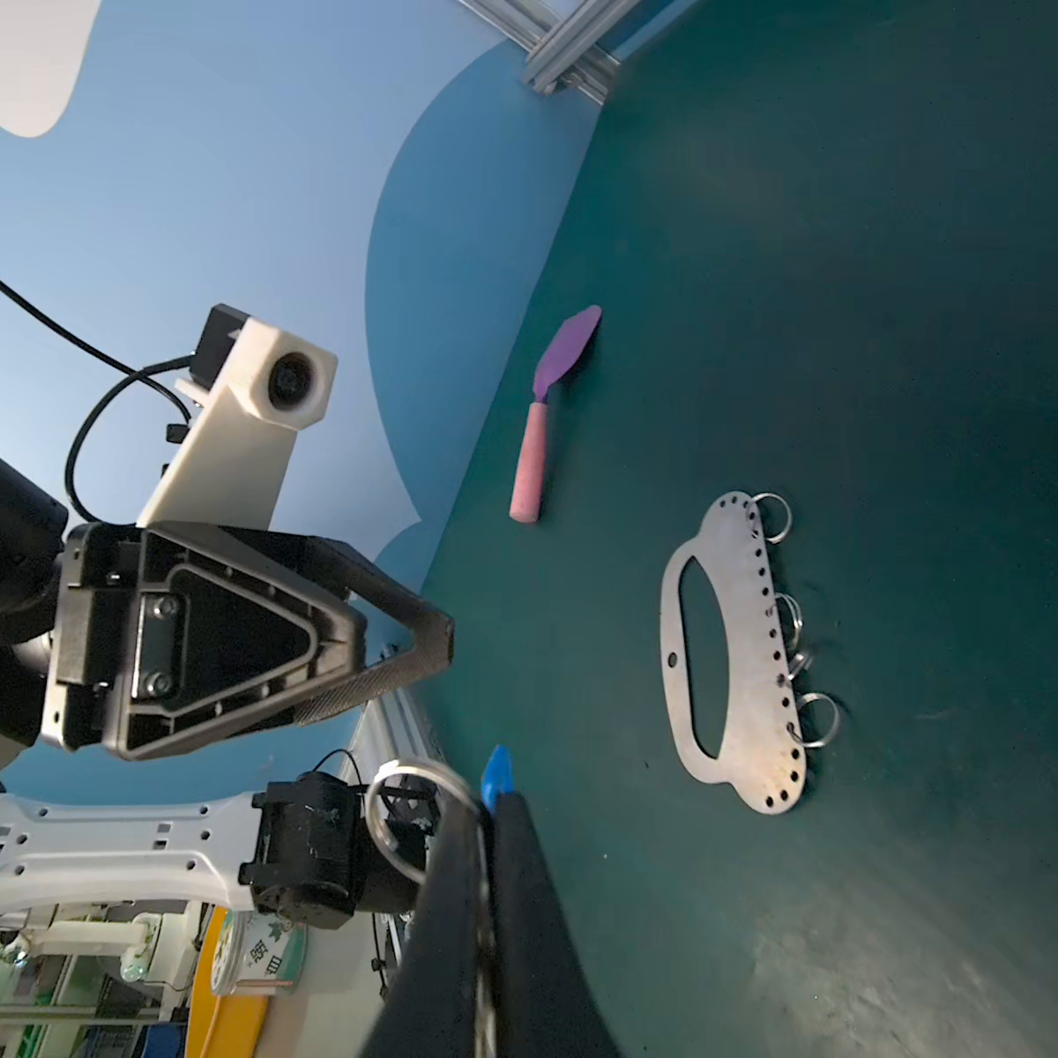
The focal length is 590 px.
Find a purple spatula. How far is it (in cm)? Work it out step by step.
Position in the image: (575, 332)
Opposite edges: (513, 519), (577, 313)
Apparent size = √((577 - 513)² + (519 - 313)²) = 216 px
Physical size ≈ 19.7 cm
Depth = focal length · physical size / apparent size = 590 · 19.7 / 216 = 53.8 cm
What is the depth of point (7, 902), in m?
0.376
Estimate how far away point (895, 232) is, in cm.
29.8
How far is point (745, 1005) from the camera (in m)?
0.247
